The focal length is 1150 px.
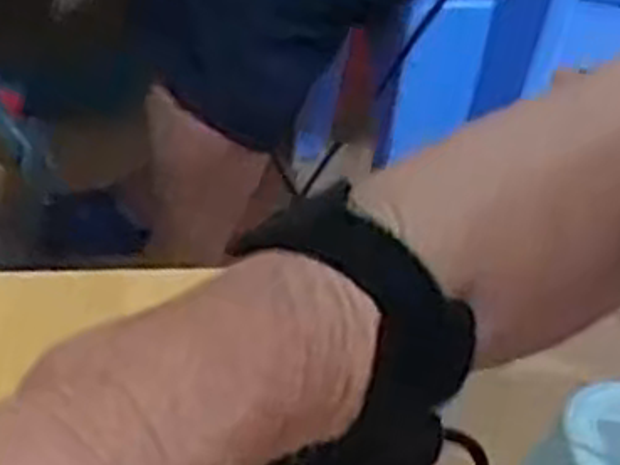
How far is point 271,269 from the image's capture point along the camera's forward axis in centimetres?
27.4

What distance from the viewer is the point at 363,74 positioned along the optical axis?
91.5 centimetres

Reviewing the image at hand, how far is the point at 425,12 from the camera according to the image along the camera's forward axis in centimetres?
83.7

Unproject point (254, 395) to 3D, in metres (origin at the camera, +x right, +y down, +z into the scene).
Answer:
(-0.012, 0.035, 0.242)

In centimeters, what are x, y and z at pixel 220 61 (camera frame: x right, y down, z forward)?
(-7.2, -13.6, 92.1)

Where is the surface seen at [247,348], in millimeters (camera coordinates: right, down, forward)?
(-14, 25, 247)

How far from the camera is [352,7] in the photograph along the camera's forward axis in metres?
0.872

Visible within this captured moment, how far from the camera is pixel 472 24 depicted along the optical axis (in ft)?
2.736

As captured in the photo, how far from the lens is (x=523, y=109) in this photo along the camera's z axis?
321 millimetres

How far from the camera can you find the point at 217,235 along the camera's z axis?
3.698 feet

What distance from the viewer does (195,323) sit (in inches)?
9.69

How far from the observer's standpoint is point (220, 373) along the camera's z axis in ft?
0.787

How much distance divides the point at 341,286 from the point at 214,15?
0.653 m
